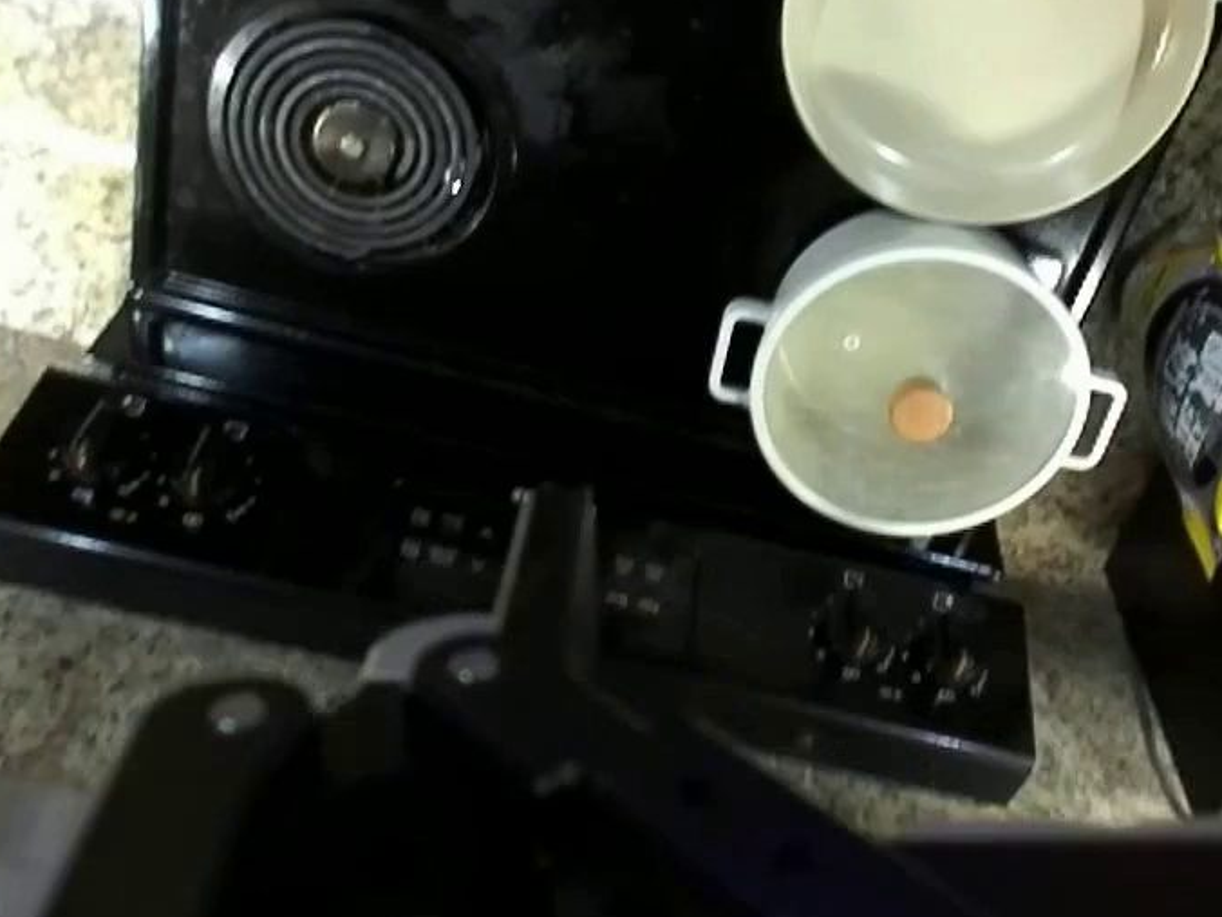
(1) how wide the white pot at <924, 387> is? In cm, please. Roughly is fine.
Solution: approximately 22 centimeters
